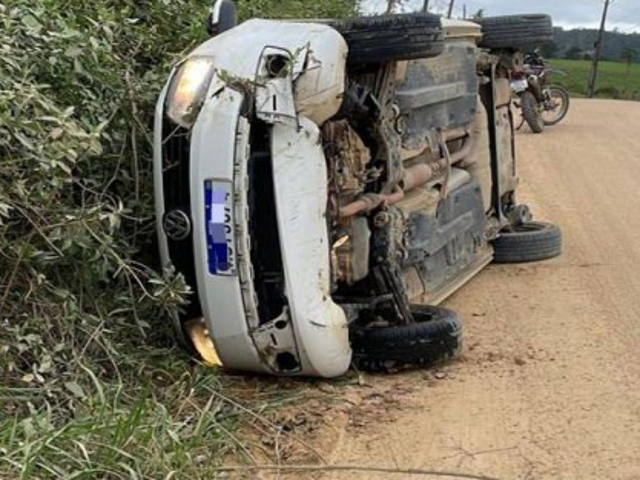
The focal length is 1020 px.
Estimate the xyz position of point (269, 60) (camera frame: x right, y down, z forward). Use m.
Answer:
(-0.21, -0.74, 4.18)

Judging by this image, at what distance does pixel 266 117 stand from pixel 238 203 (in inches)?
14.7

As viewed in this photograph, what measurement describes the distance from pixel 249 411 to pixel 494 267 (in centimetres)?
326

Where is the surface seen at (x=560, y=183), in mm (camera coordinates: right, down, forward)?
(2418, -572, 10240)

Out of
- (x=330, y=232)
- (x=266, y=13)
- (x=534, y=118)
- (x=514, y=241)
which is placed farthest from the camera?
(x=534, y=118)

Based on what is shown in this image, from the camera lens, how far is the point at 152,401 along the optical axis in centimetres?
372

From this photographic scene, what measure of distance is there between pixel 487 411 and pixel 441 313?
2.41ft

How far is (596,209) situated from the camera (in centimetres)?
880

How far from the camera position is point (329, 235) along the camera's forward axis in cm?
441

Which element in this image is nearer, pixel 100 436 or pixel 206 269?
pixel 100 436

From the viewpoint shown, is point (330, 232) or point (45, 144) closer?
point (45, 144)

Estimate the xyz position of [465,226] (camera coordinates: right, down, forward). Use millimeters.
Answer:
(862, -83, 6032)

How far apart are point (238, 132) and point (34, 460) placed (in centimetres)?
162

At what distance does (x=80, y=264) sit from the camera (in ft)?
13.3

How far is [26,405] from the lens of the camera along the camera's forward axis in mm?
3431

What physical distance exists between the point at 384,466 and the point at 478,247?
291 centimetres

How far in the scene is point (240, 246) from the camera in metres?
4.00

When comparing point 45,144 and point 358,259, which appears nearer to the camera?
point 45,144

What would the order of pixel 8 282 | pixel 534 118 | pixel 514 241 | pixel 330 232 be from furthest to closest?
pixel 534 118 → pixel 514 241 → pixel 330 232 → pixel 8 282

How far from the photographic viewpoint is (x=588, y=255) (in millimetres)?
7101

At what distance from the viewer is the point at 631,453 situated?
3770mm

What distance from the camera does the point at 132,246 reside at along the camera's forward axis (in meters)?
4.36

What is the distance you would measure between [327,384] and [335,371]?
0.42ft
